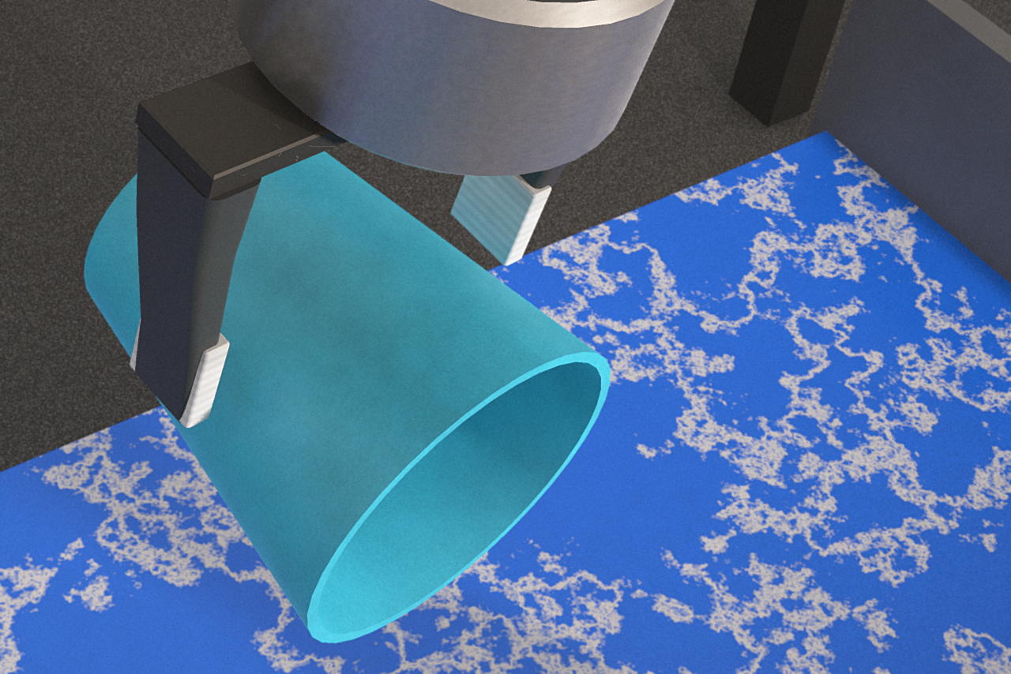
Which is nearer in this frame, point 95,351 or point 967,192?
point 967,192

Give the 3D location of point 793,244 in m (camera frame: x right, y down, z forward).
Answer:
(0.164, -0.053, 1.063)

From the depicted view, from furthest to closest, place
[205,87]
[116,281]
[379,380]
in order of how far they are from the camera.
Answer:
[116,281], [379,380], [205,87]

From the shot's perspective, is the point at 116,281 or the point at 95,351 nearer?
the point at 116,281

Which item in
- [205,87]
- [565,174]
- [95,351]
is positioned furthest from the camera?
[565,174]

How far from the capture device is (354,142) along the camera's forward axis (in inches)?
13.50

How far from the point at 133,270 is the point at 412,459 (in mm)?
89

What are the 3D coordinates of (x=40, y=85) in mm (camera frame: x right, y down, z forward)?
(-506, -274, 2031)

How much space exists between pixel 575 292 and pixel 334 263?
60.2cm

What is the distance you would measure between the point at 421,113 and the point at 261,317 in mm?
89

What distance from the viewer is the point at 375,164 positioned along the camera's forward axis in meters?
2.021

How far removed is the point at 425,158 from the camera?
34.2cm

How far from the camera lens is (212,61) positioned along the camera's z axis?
6.906 feet

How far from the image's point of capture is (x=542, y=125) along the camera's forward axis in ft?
1.122

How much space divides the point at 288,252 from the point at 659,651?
0.479m

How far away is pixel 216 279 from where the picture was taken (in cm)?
35.9

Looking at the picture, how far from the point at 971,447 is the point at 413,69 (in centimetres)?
69.9

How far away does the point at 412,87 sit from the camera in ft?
1.085

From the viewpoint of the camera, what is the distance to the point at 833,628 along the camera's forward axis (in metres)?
0.871

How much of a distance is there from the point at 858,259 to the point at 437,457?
63.4 centimetres

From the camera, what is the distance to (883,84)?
109.2cm

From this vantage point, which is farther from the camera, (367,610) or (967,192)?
(967,192)

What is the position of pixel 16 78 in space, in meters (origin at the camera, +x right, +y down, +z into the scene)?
(-0.533, -0.282, 2.033)
